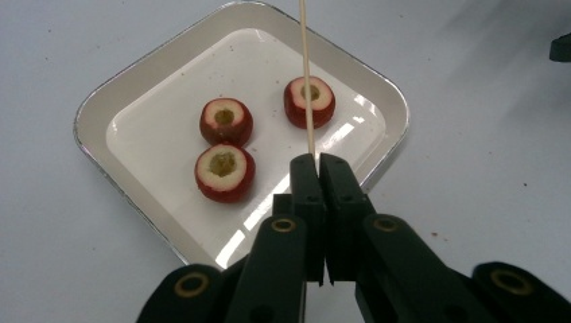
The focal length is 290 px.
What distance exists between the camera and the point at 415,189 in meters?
0.17

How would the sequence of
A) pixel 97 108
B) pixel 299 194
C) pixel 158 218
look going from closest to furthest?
pixel 299 194 < pixel 158 218 < pixel 97 108

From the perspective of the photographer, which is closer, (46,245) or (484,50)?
(46,245)

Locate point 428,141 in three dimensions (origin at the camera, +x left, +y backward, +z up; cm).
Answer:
(-8.9, -18.1, 1.2)

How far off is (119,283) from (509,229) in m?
0.21

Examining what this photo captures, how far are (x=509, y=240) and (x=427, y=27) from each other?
16.3cm

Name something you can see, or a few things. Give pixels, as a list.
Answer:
- thin wooden skewer (306, 74)

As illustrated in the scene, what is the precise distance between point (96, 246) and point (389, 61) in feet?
0.71

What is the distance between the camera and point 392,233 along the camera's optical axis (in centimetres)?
6.5

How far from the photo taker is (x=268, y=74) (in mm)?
198

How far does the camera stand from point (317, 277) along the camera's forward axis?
0.08 metres

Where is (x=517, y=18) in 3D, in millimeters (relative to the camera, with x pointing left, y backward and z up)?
(-186, -233, 115)

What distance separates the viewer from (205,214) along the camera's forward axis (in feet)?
0.51

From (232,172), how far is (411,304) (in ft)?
0.37

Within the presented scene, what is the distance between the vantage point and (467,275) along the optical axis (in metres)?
0.15

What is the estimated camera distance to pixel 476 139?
18.3cm

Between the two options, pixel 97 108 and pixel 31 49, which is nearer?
pixel 97 108

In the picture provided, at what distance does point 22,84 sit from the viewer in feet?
0.63
